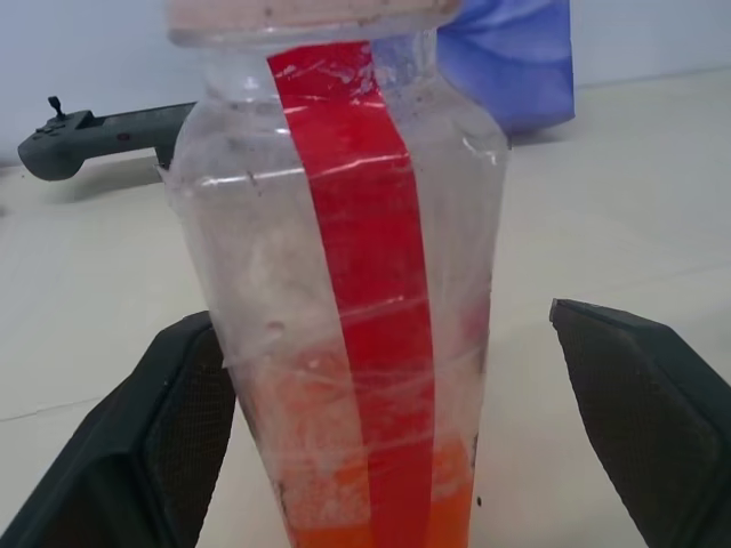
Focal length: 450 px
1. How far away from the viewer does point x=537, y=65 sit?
0.396 m
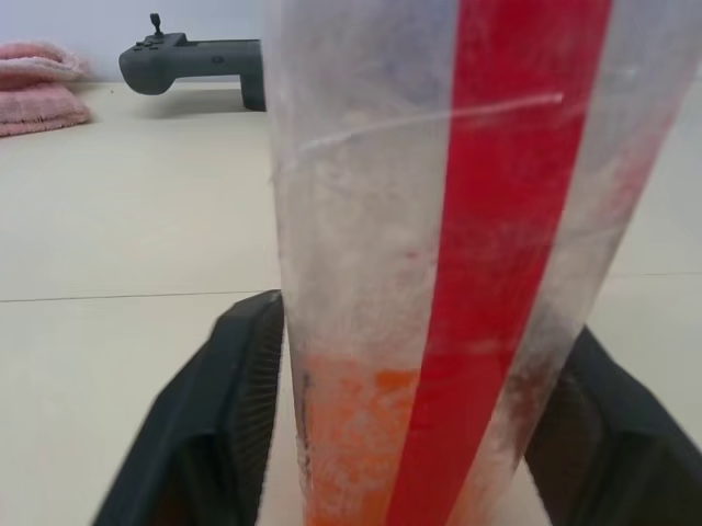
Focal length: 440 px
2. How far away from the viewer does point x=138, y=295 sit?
0.194 m
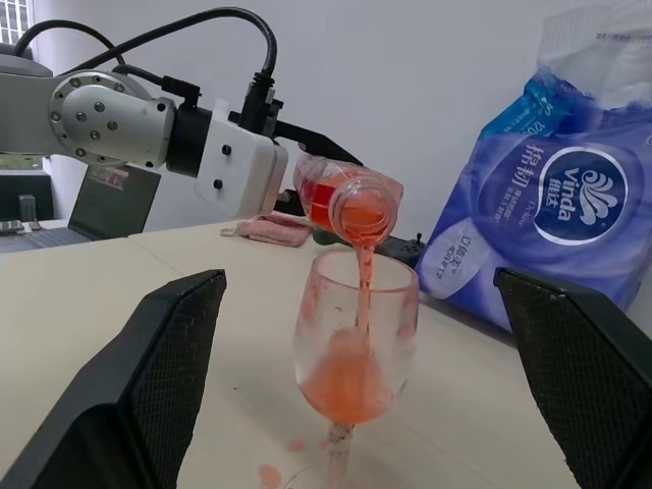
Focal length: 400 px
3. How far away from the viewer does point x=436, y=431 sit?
0.350 m
